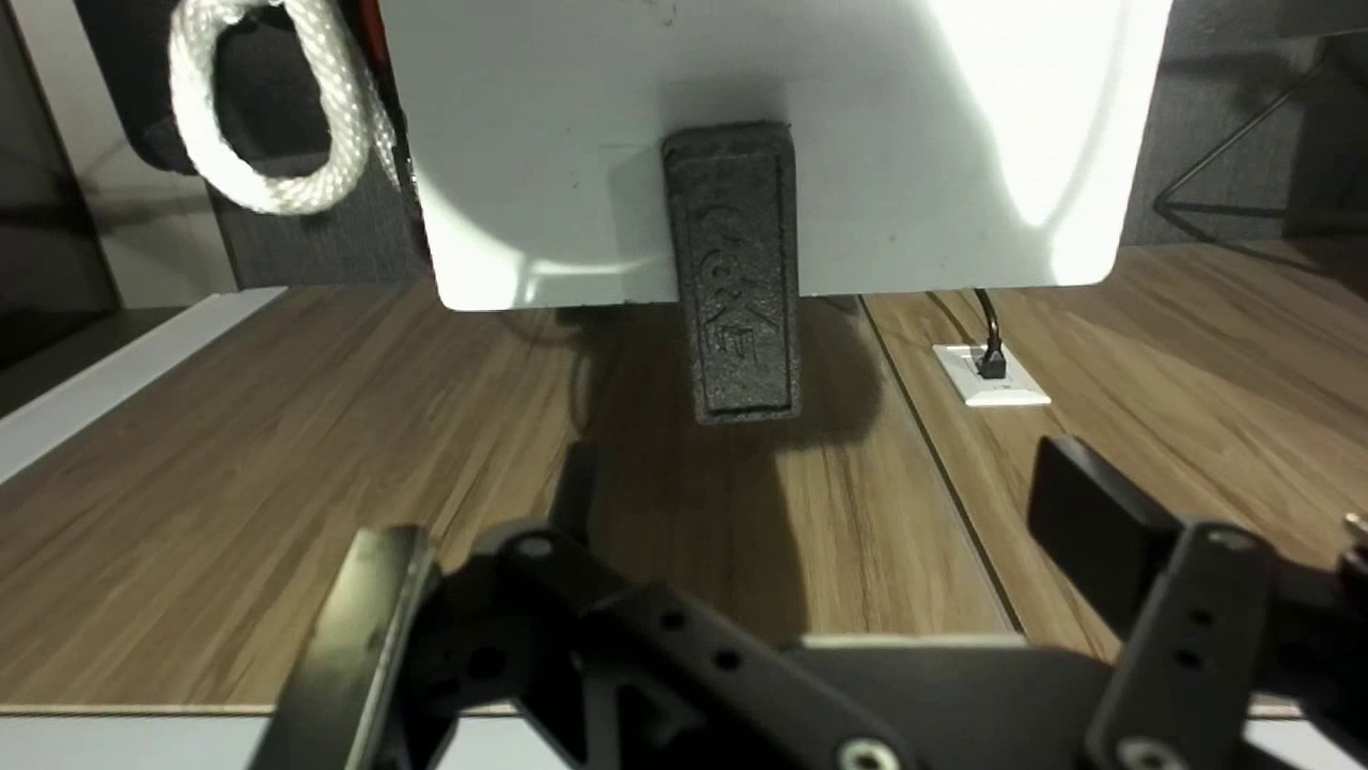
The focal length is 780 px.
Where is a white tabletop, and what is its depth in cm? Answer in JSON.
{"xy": [908, 202], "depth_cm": 32.3}
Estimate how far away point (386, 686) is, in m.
0.09
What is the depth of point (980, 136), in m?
0.31
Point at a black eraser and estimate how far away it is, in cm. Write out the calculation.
Pixel: (737, 276)
Endpoints: (725, 125), (752, 422)
Apparent size = √((752 − 725)² + (422 − 125)²) = 298 px
Physical size ≈ 12.0 cm
Depth = focal length × physical size ÷ apparent size = 780 × 12.0 ÷ 298 = 31.4 cm
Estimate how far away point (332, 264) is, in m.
1.38
